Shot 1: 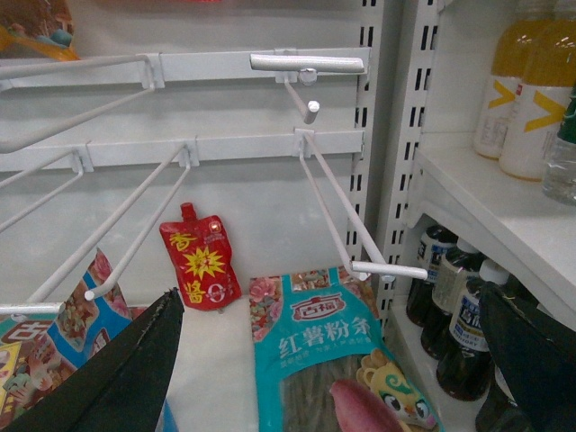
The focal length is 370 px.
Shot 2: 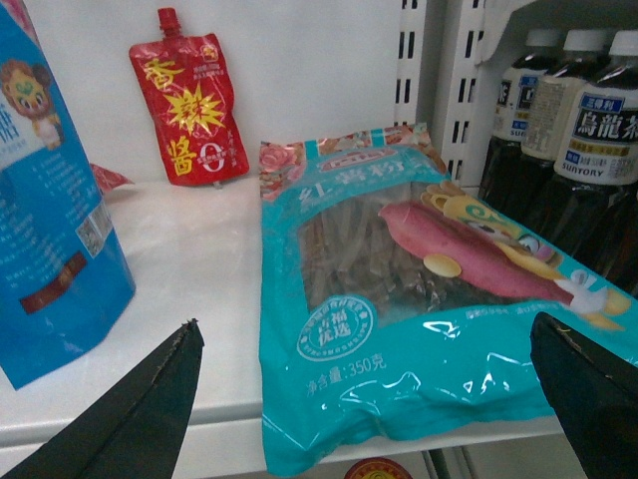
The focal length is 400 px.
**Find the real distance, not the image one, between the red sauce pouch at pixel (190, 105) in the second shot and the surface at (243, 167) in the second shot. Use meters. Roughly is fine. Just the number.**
0.08

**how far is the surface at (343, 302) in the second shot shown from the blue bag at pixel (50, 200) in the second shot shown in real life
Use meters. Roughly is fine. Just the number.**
0.17

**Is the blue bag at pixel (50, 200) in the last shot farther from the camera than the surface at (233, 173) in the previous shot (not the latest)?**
No.

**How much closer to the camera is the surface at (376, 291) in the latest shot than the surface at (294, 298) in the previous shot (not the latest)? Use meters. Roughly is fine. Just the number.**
0.33

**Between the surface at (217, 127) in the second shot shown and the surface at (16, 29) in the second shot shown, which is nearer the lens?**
surface at (16, 29) in the second shot shown

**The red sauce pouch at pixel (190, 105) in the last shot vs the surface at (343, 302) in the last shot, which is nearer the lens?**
surface at (343, 302) in the last shot

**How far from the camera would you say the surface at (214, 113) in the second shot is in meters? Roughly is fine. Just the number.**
0.42

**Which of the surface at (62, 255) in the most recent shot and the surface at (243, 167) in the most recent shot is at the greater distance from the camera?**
surface at (243, 167) in the most recent shot

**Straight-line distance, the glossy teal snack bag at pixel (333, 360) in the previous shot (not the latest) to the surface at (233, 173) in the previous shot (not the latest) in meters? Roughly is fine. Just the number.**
0.27

